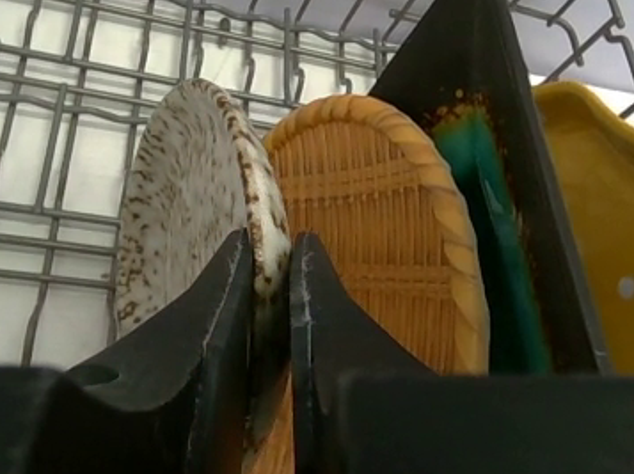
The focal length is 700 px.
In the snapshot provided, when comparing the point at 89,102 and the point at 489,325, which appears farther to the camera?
the point at 89,102

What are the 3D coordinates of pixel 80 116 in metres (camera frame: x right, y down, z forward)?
(-0.117, -0.060, 0.339)

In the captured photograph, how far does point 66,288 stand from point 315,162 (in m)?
0.132

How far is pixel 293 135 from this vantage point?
0.254 meters

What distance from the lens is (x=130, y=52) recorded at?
365mm

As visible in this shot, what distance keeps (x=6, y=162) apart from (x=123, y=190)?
5.4 cm

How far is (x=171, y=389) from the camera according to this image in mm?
69

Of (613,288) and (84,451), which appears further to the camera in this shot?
(613,288)

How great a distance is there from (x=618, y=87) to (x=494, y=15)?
392mm

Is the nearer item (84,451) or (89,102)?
(84,451)

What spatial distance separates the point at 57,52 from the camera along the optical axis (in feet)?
1.143

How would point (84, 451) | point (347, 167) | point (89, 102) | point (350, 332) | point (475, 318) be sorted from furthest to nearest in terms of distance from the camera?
point (89, 102) > point (347, 167) > point (475, 318) > point (350, 332) > point (84, 451)

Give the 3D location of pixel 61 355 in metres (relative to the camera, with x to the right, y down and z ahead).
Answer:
(-0.106, 0.049, 0.292)

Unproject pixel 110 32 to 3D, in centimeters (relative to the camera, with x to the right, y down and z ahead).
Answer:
(-11.1, -11.0, 36.5)

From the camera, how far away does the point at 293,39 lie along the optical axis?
0.405 meters

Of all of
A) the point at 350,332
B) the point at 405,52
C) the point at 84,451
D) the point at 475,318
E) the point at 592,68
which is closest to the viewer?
the point at 84,451

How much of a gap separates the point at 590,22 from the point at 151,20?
0.868 ft

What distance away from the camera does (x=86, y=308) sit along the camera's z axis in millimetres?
303

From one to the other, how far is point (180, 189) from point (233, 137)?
7.1cm

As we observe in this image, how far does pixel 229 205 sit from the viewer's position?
0.169 meters

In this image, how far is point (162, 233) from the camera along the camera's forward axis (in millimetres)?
240

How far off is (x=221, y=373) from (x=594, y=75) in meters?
0.474

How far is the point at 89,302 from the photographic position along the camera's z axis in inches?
11.99
